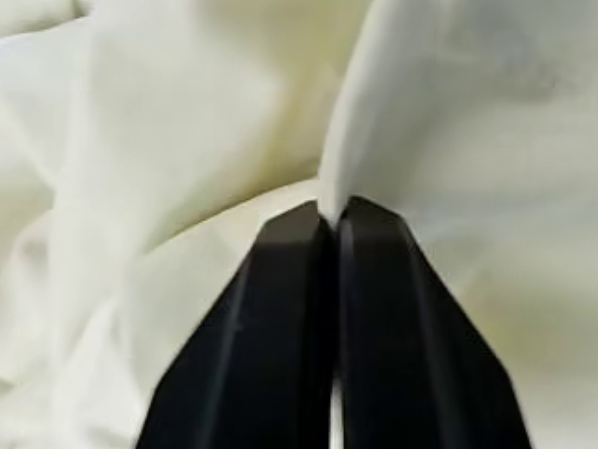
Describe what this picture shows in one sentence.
A black two-fingered gripper is pinching a fold of rumpled, off-white cloth that fills the rest of the view.
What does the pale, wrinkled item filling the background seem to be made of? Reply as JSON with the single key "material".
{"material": "fabric"}
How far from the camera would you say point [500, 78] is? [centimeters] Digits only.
9.1
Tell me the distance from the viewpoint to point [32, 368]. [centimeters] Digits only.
20.7
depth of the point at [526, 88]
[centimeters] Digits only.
9.2
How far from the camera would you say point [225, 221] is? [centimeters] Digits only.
11.2
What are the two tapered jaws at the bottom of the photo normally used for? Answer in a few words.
Gripping and holding objects
